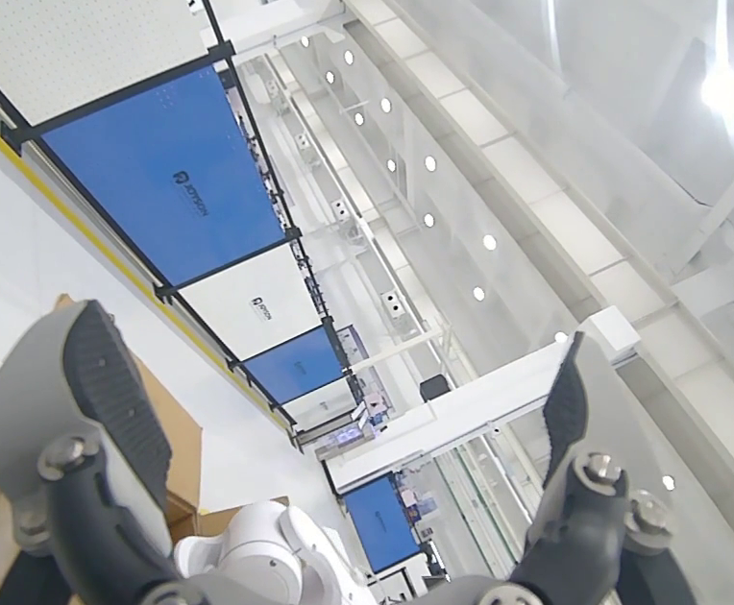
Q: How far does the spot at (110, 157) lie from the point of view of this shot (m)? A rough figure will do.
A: Approximately 2.40 m.
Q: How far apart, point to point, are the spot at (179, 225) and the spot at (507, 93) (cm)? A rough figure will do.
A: Approximately 517 cm.
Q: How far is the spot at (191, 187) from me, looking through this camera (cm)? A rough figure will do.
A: Approximately 275 cm.
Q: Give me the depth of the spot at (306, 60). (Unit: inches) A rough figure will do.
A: Approximately 344 in.
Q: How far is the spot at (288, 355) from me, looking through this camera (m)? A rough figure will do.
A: Approximately 4.63 m.
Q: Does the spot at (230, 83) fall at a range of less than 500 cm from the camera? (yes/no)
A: Yes.
